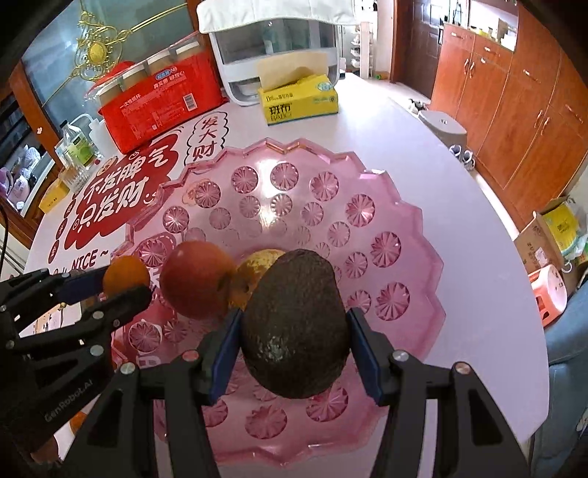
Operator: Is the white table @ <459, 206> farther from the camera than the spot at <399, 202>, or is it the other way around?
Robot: The white table @ <459, 206>
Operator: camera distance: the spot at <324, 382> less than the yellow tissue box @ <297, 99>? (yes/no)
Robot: Yes
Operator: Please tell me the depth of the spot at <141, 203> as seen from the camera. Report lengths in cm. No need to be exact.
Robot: 30 centimeters
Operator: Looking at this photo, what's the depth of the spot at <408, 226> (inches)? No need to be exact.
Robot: 6 inches
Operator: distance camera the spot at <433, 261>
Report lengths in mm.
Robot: 134 millimeters
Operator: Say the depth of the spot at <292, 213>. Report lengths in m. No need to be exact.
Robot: 0.23 meters
